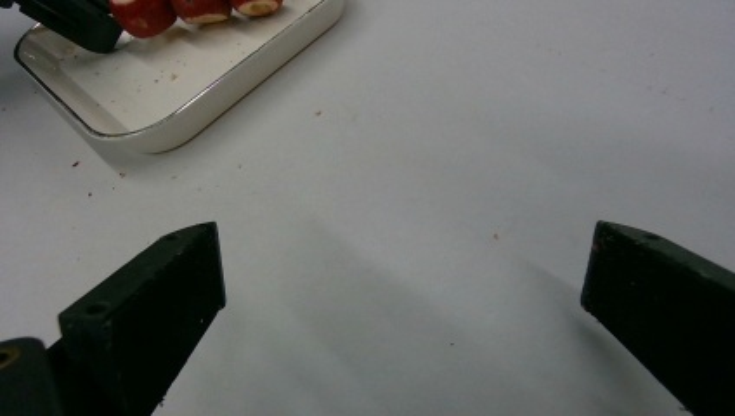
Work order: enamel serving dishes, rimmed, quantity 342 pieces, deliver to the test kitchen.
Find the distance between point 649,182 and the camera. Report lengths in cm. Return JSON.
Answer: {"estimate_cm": 11.9}
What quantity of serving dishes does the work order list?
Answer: 342 pieces
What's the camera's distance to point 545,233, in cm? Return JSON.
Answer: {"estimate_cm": 11.7}
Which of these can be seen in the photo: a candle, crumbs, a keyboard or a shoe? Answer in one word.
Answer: Crumbs
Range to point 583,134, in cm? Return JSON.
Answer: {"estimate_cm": 13.4}
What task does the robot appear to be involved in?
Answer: It seems to be handling food pieces on a tabletop.
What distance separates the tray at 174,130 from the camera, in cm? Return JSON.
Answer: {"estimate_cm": 15.6}
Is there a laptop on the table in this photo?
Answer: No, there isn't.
